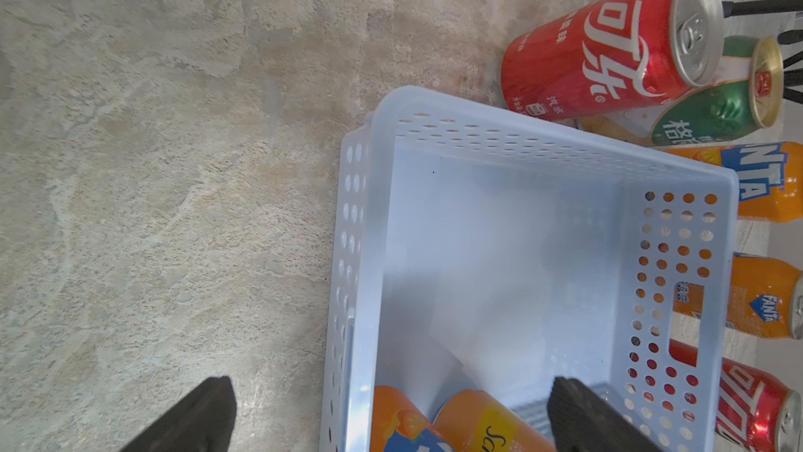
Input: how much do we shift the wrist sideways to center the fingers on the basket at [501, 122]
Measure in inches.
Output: It's 2.0 in to the right.
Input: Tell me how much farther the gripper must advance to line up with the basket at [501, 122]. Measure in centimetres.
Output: Close to 9.4 cm.
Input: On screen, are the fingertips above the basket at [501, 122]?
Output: No.
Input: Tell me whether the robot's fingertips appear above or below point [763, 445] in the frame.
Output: The robot's fingertips appear above point [763, 445] in the frame.
